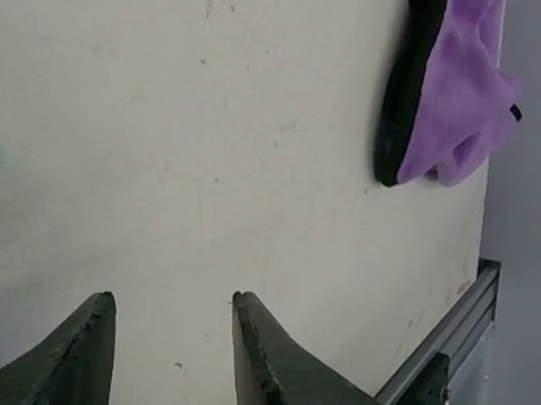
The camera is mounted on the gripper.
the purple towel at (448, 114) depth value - 0.366 m
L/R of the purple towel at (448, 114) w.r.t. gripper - right
